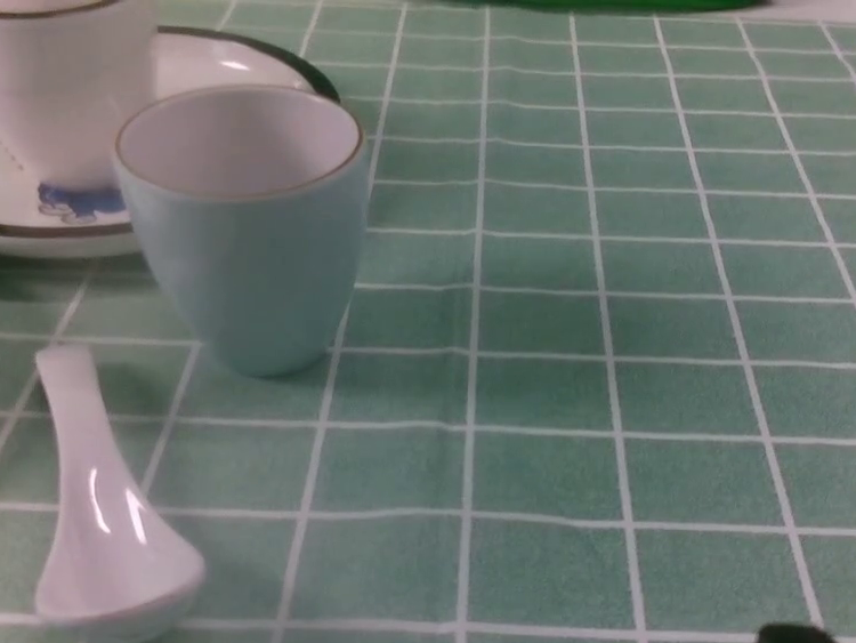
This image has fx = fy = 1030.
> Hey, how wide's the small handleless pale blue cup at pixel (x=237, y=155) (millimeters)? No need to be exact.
67 millimetres
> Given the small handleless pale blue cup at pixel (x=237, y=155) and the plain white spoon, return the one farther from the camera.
The small handleless pale blue cup
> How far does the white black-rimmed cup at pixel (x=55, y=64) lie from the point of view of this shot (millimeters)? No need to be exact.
369 millimetres
